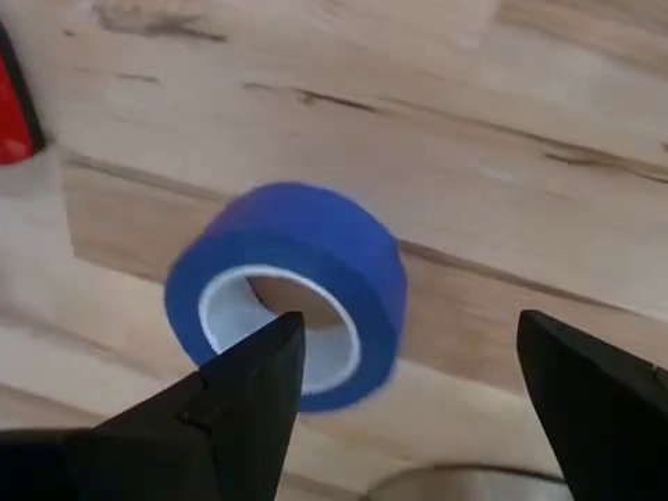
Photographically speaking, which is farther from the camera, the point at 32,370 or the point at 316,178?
the point at 32,370

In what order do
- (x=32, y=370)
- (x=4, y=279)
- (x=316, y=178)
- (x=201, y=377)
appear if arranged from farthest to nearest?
(x=32, y=370) → (x=4, y=279) → (x=316, y=178) → (x=201, y=377)

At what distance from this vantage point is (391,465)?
0.204m

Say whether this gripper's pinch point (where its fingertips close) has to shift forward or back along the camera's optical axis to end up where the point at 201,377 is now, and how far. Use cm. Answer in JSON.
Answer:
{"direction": "back", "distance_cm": 3.4}

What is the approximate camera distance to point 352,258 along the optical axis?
111mm

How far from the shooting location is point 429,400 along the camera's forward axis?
0.171 metres

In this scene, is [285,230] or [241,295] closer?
[285,230]

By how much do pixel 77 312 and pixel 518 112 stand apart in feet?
0.620

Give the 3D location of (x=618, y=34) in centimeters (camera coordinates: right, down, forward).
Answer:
(5.9, -4.5, 8.8)

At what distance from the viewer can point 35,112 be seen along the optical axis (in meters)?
0.143

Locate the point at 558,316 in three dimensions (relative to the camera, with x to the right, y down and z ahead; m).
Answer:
(0.069, 0.020, 0.131)

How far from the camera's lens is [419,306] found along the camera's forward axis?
5.70 inches

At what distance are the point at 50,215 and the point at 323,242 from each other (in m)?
0.114

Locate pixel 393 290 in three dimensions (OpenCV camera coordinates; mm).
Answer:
(16, 11, 120)

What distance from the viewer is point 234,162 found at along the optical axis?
0.436 feet

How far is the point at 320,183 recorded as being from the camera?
128mm

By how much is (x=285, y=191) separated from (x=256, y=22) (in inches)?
1.66

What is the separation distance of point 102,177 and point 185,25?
0.202 feet

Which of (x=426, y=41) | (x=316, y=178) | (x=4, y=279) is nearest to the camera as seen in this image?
(x=426, y=41)

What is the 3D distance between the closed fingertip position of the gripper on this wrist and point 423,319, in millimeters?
41

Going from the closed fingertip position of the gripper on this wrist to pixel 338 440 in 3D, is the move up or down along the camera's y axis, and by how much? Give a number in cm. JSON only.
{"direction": "down", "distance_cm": 6.7}

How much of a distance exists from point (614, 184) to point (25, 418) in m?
0.316

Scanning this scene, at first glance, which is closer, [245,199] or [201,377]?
[201,377]

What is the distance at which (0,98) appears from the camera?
12.6 centimetres

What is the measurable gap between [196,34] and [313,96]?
0.032 meters

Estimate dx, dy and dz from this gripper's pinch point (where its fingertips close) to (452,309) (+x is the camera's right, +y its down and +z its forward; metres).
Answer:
(0.018, 0.000, 0.034)

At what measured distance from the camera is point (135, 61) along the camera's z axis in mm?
124
